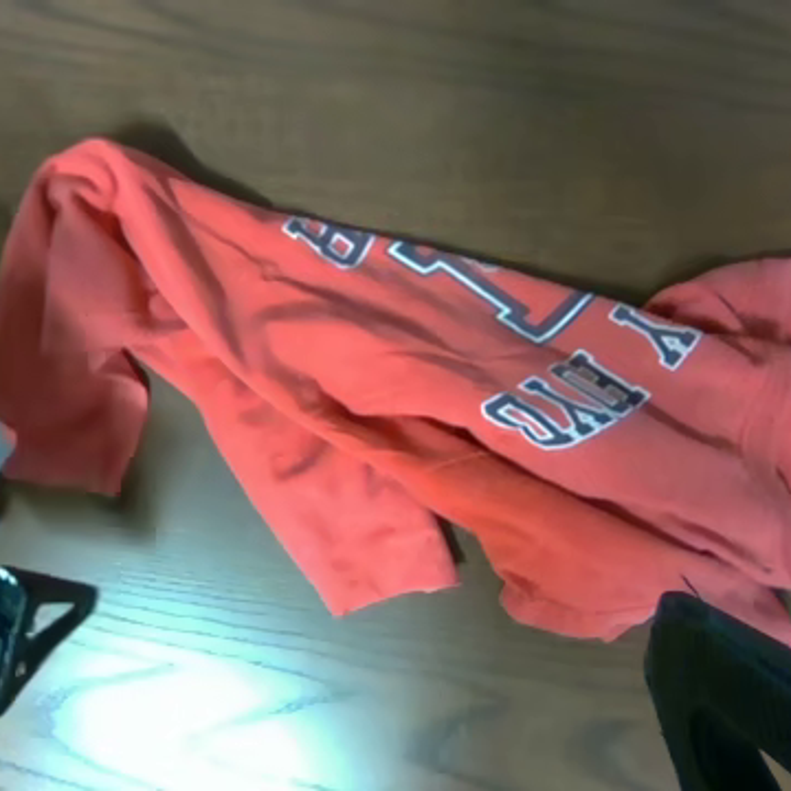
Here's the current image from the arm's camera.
left or right from the gripper to the fabric seen at (416, 385) - Right
the fabric seen at (416, 385) offset from the gripper tips along pointing direction - 27.6 centimetres
